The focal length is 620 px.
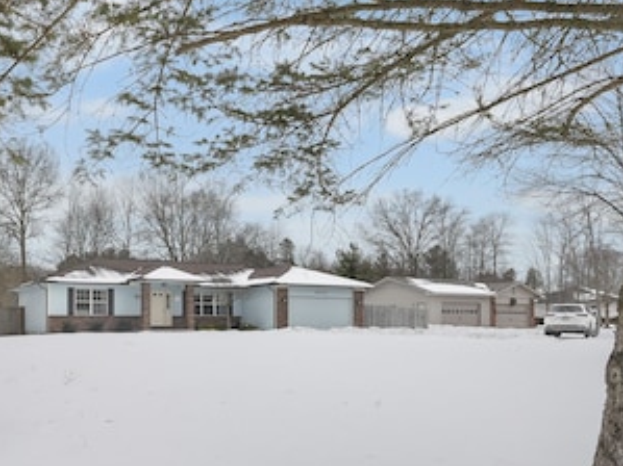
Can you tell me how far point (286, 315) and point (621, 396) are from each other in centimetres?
2480

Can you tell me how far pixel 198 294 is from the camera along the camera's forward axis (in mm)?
27884

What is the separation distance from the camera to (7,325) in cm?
2521

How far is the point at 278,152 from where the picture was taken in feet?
12.5

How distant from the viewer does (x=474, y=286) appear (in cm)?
3967

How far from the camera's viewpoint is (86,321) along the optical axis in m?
24.5

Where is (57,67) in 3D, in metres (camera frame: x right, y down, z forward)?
(-1.30, -0.84, 3.12)

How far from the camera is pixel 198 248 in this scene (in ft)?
141

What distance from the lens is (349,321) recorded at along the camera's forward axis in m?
29.0

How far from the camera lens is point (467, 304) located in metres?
37.5

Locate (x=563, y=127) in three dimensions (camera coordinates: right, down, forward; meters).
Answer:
(1.51, -0.62, 4.32)

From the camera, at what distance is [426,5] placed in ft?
9.41

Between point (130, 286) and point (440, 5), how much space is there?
24.6m

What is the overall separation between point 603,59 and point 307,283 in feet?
78.0

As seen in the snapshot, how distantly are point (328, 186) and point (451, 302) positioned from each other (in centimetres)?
3399

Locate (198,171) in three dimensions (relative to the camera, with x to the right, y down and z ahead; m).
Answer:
(-0.66, -0.35, 3.59)
